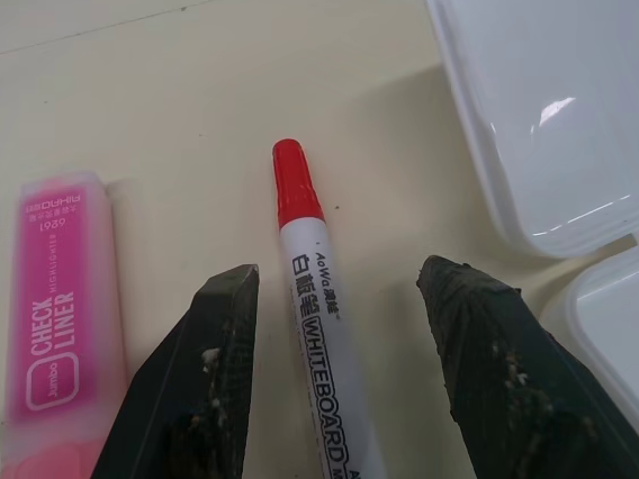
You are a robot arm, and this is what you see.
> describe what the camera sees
A red-capped whiteboard marker lies on a cream surface between two dark gripper fingers, with a pink highlighter on the left and white plastic containers on the right.
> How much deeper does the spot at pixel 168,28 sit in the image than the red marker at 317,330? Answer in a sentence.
Depth difference is 3.2 inches.
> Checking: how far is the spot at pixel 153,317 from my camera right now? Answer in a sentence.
It's roughly 4.8 inches from the lens.
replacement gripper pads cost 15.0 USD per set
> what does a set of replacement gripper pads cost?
A set costs 15.0 USD.
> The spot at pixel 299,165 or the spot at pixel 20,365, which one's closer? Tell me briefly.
The spot at pixel 20,365.
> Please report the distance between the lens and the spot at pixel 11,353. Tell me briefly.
About 4.1 inches.
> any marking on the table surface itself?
Yes, there's a thin dark line across the top left and a few small dark specks.
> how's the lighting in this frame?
Soft and a bit dim
